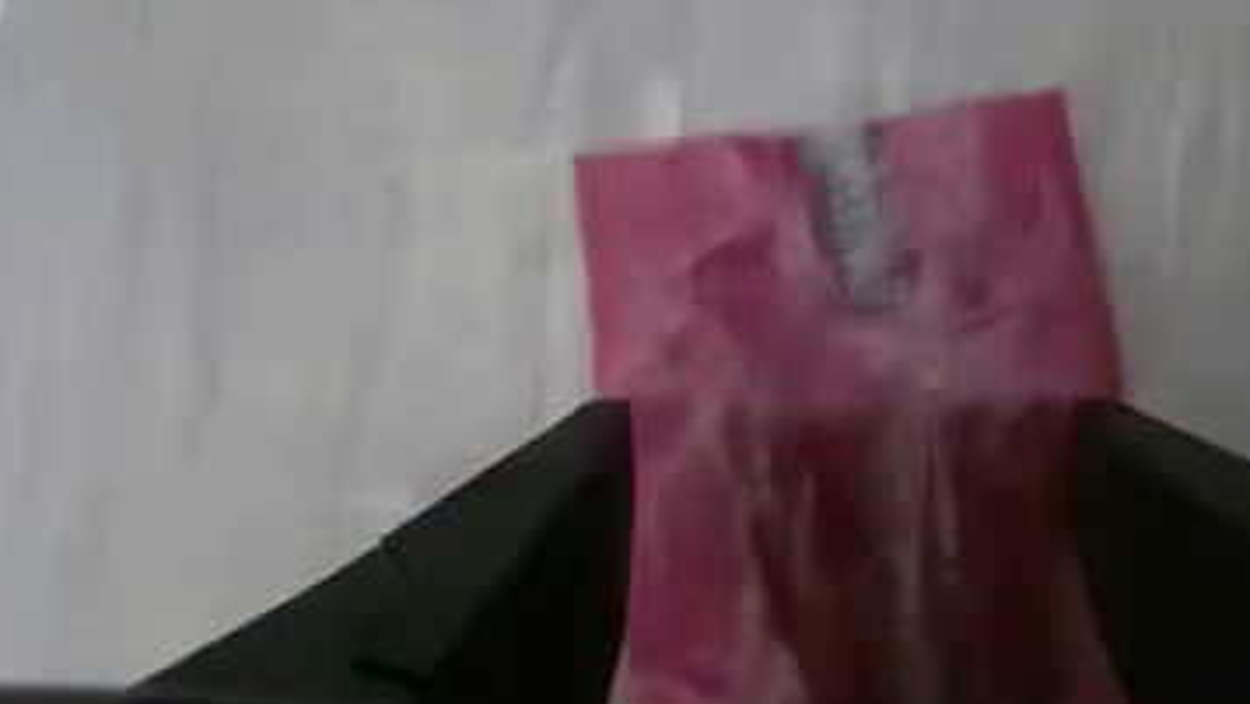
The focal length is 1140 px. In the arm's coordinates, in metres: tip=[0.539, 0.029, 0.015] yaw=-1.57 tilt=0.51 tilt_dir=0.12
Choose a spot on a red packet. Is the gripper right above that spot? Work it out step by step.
Red packet: pixel (856, 327)
Going straight down, the gripper lands at: (856, 472)
Gap right in the image: about 0.001 m
Gap up in the image: about 0.014 m
Image right, in the arm's axes = (cos(yaw), sin(yaw)) = (cos(-1.57), sin(-1.57)) = (0.001, -1.000)
Image up, in the arm's axes = (-sin(yaw), cos(yaw)) = (1.000, 0.001)
Move = gap right * image right + gap up * image up = 0.001 * (0.001, -1.000) + 0.014 * (1.000, 0.001) = (0.014, -0.001) m
Goal = tip + move = (0.539, 0.029) + (0.014, -0.001) = (0.553, 0.028) m
Length of the move = sqrt(0.014^2 + (-0.001)^2) = 0.014 m
Lined up (within 0.02 m)? 0.014 < 0.02, so yes
